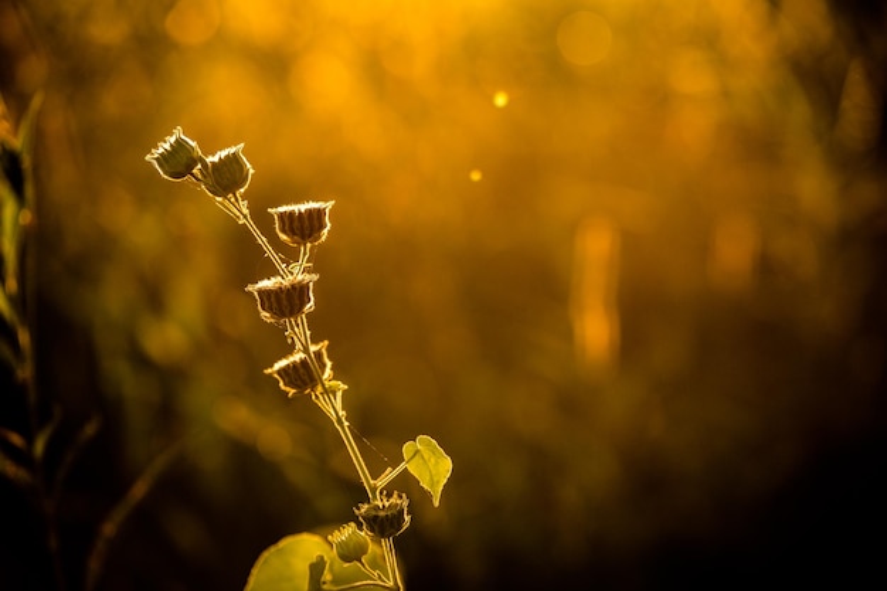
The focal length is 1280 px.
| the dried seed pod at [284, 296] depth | 0.391 meters |
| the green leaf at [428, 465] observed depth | 0.405 meters |
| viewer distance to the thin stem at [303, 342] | 0.402 meters |
